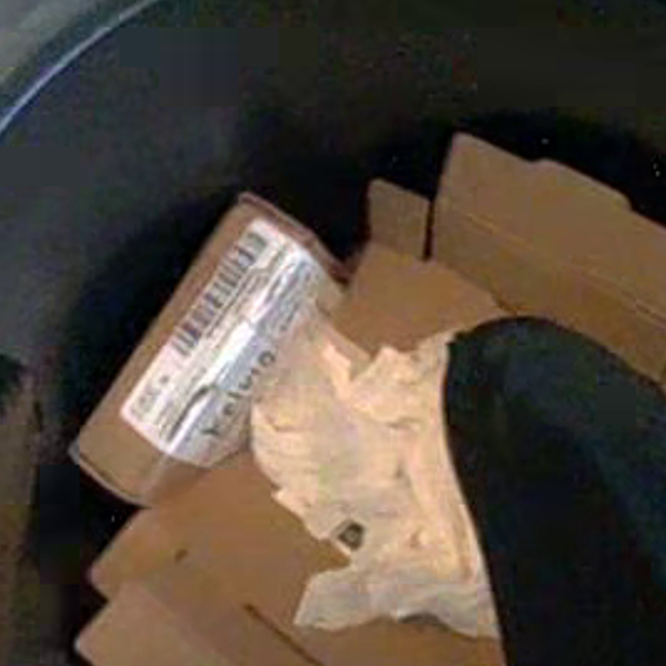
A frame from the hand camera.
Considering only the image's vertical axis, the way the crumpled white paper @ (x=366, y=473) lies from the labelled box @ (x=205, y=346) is down.
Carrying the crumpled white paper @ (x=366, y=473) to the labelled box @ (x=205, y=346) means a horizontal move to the left in the frame.
